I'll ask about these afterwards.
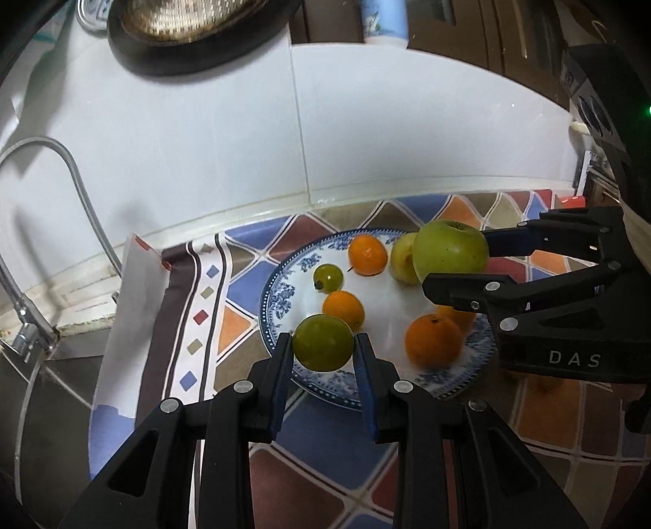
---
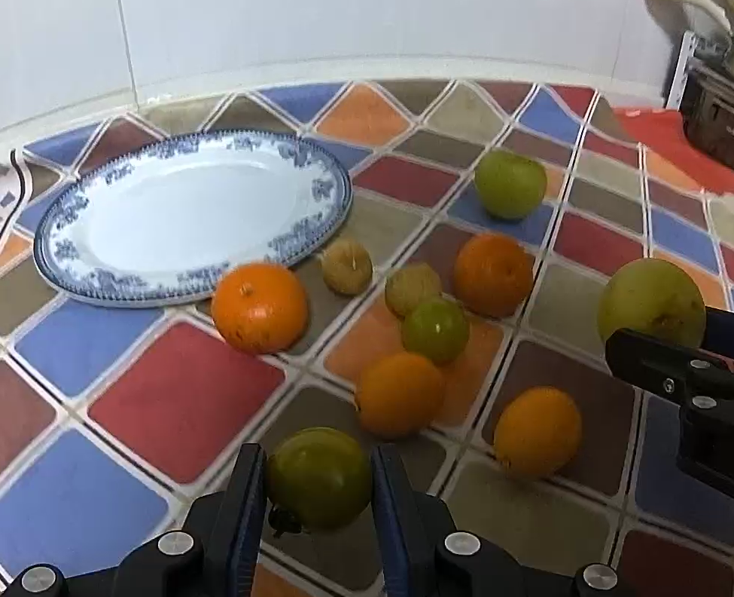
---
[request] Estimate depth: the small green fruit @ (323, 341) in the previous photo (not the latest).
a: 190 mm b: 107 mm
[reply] b
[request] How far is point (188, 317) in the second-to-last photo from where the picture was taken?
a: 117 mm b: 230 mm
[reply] b
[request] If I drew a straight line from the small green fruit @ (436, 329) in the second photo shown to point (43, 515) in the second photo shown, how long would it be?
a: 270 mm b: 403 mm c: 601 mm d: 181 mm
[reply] d
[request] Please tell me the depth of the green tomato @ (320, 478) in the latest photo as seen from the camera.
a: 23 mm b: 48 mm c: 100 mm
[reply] c
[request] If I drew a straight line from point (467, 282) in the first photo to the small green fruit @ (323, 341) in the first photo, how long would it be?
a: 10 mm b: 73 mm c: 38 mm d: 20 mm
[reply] b
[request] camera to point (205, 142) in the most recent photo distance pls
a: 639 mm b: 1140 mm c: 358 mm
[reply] c
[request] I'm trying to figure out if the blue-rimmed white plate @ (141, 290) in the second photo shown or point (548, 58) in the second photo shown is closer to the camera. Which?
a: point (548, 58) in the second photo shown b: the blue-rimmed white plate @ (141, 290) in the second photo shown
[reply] b
